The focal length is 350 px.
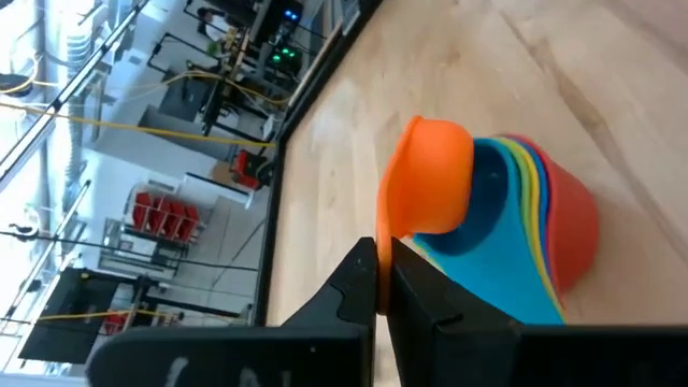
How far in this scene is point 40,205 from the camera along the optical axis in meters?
3.978

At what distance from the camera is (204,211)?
4939mm

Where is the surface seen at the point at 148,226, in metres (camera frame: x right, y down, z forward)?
(-2.642, 0.394, 4.621)

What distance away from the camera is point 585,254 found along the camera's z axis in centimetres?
17.0

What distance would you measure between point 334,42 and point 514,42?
46.4 centimetres

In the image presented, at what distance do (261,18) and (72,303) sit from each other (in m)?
2.462

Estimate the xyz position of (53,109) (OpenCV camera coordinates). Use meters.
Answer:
(-3.372, -1.007, 3.955)

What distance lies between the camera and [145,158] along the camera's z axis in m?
4.526

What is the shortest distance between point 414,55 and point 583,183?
0.936 ft

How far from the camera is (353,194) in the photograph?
433mm

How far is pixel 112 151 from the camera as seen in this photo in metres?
4.370

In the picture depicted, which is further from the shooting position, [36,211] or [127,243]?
[127,243]

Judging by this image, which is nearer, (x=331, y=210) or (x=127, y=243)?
(x=331, y=210)

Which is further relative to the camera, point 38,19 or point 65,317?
point 38,19

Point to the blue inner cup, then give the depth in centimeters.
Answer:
(489, 263), 15.2 centimeters

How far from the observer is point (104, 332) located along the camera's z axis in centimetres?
239.2

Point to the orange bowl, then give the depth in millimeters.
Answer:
(427, 176), 155 millimeters

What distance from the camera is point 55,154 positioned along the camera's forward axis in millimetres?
4001

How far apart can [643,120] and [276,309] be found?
480 mm
